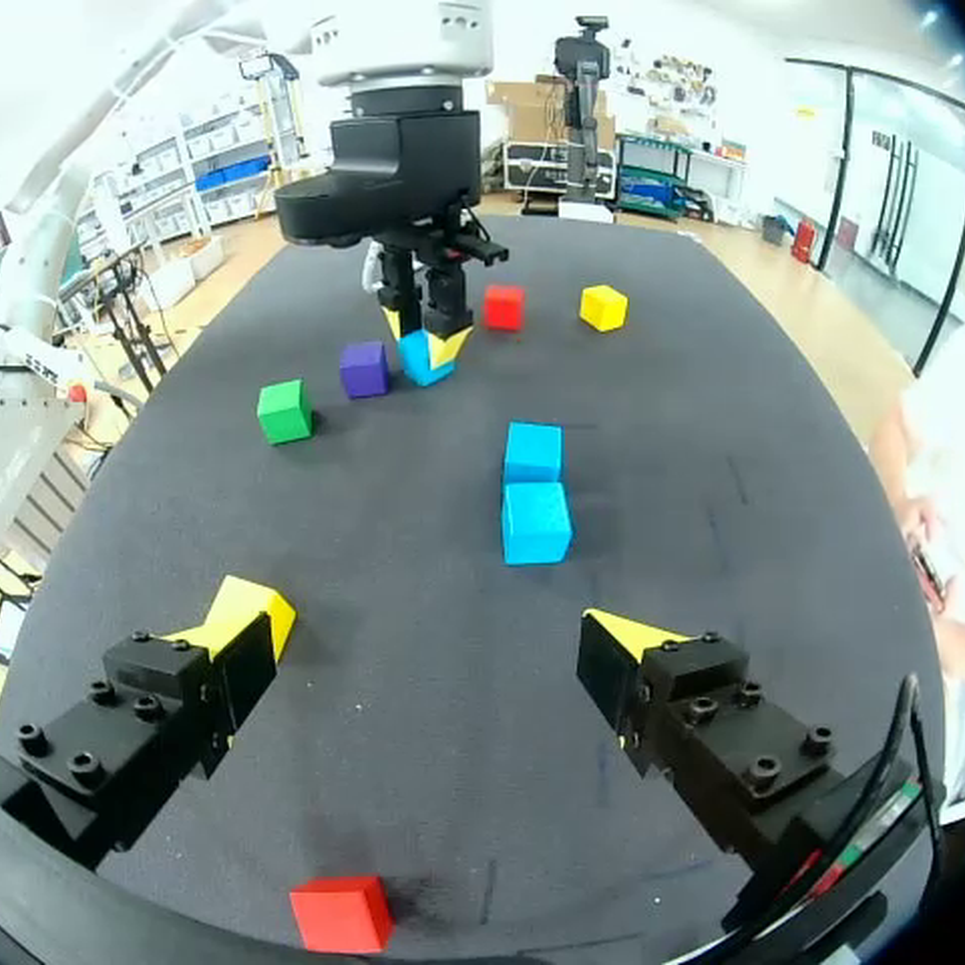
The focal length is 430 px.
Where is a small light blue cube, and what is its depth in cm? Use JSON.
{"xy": [533, 517], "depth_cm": 19.6}
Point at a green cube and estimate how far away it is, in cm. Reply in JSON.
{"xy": [282, 403], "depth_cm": 26.5}
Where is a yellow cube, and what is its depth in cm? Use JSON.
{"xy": [604, 306], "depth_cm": 33.5}
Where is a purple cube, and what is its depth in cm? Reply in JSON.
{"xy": [362, 366], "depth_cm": 28.9}
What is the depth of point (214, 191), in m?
3.28
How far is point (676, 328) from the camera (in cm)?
35.3
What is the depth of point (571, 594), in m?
0.20
